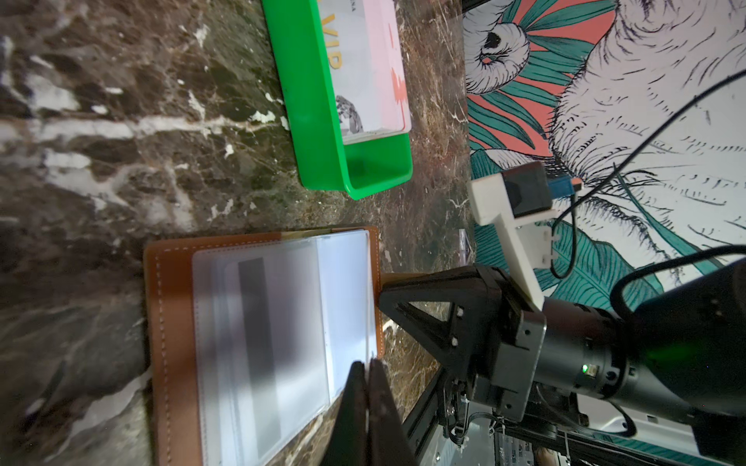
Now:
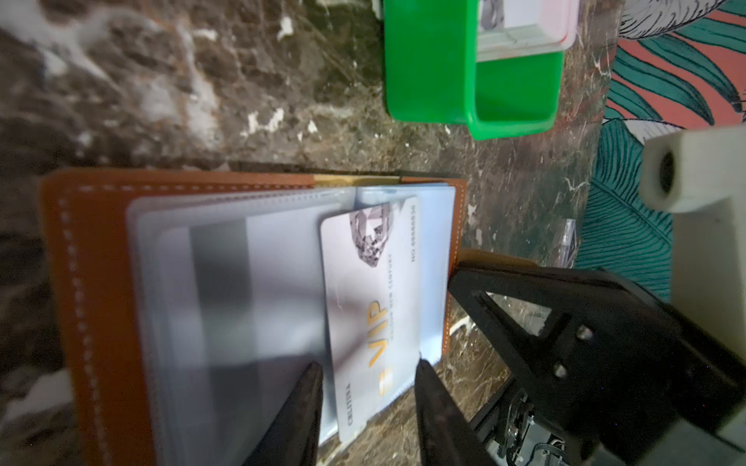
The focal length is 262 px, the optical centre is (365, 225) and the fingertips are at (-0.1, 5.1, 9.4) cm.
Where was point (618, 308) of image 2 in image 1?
[472, 290]
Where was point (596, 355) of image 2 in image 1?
[468, 323]
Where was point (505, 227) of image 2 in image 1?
[408, 245]
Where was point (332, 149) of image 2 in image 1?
[268, 216]
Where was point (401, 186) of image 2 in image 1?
[333, 233]
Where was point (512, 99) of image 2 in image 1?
[384, 161]
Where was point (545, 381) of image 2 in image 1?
[449, 351]
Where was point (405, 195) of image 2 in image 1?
[334, 239]
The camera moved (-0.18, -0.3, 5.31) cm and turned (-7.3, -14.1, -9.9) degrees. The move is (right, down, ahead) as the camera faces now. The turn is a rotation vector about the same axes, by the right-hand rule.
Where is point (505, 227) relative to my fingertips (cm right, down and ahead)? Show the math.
Match in image 1: (408, 245)
Lens distortion: small
Without the rotation = (408, 245) rotated by (7.3, 14.1, 9.9) degrees = (476, 225)
Parallax in x = 476 - 505 = -29 px
Pixels from centre = 476 - 365 = 111 px
Depth = (focal length × move right - pixels from centre × move ahead) / parallax = (262 × (-0.18) - 111 × 5.31) / (-29) = (-47.16 - 589.41) / (-29) = -636.57 / (-29) = 22.0 cm
Right of the camera = (x - centre x) × depth / focal length = (505 - 365) × 22.0 / 262 = 11.8 cm
Down from the camera = (y - centre y) × depth / focal length = (227 - 225) × 22.0 / 262 = 0.2 cm
Offset = (right, down, depth) - fingertips = (11.8, 0.2, 22.0) - (-0.1, 5.1, 9.4) = (11.9, -4.9, 12.6) cm
Between the fingers? no
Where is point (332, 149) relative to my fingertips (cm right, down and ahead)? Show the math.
Match in image 1: (268, 216)
Lens distortion: small, but non-square pixels can throw off triangulation
Depth ≈ 9.4 cm
Right of the camera ≈ -1.2 cm
Down from the camera ≈ -2.5 cm
Offset = (right, down, depth) - fingertips = (-1.2, -2.5, 9.4) - (-0.1, 5.1, 9.4) = (-1.1, -7.6, 0.0) cm
Between the fingers? no
